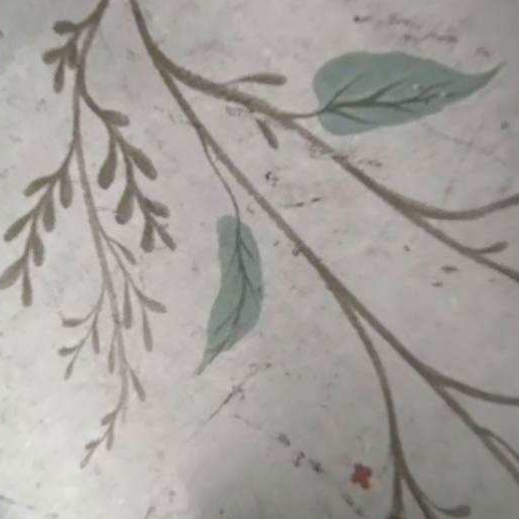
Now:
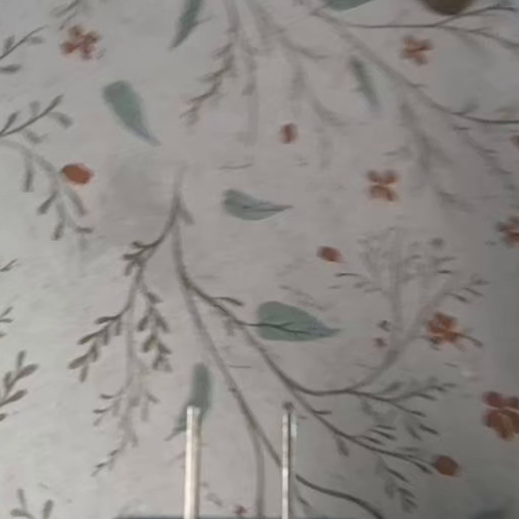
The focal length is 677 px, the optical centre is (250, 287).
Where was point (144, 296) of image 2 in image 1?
[97, 120]
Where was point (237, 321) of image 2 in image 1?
[281, 116]
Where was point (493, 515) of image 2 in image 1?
out of view
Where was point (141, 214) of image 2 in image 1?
out of view
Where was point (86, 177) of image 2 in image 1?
out of view
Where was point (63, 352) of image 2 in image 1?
out of view
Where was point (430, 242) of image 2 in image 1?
out of view
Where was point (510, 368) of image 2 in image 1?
out of view
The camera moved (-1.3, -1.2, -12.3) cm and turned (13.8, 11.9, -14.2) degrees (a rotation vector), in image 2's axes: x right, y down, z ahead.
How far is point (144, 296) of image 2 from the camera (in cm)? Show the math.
Match in image 1: (97, 120)
Lens distortion: small, but non-square pixels can throw off triangulation
Depth ≈ 25.1 cm
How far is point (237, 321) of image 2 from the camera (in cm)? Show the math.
Match in image 1: (281, 116)
Lens distortion: small, but non-square pixels can throw off triangulation
Depth ≈ 25.2 cm
